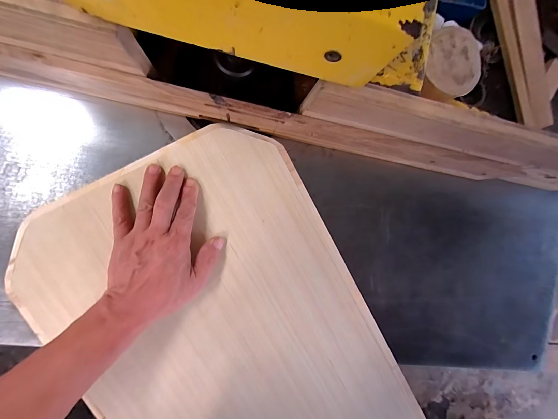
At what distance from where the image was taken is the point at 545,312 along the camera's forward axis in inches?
17.65

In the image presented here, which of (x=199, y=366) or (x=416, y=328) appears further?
(x=416, y=328)

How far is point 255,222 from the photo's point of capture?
1.123 feet

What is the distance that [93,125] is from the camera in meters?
0.318

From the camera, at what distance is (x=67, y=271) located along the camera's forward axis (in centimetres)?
30.7

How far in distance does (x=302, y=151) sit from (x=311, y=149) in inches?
0.51

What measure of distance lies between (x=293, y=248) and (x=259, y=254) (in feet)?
0.161

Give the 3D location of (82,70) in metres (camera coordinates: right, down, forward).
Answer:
(-0.199, -0.140, 0.256)

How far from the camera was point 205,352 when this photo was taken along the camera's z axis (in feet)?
1.114

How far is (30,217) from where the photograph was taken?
30.0 centimetres

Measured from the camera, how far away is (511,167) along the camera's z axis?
32.6 cm

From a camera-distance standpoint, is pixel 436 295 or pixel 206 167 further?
pixel 436 295

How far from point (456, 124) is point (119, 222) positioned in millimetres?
373

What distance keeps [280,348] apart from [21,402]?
26.3 cm

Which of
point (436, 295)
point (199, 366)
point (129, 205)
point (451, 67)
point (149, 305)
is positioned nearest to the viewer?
point (451, 67)

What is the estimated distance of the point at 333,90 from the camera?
221 mm

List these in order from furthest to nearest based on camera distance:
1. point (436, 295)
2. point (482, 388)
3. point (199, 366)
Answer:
point (482, 388) → point (436, 295) → point (199, 366)

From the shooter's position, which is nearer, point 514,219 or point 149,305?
point 149,305

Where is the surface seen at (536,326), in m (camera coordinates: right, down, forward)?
(0.453, 0.207, 0.446)

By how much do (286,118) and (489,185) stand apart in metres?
0.337

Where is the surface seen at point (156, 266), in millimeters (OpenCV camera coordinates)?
(-137, 64, 283)

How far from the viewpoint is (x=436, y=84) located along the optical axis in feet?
0.796

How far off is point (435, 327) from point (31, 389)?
1.677ft
